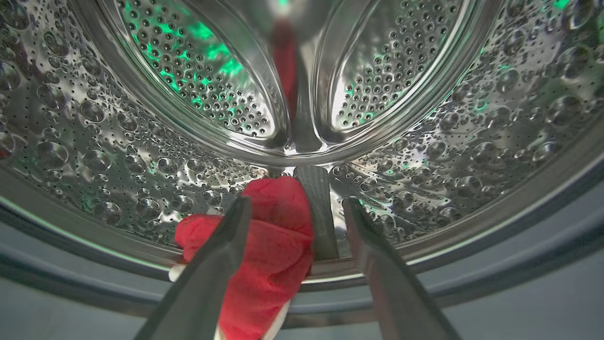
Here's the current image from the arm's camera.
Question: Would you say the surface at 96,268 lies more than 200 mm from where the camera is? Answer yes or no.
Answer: No

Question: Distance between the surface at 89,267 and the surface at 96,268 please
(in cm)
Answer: About 0.4 cm

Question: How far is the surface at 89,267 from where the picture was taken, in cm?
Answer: About 13.3 cm

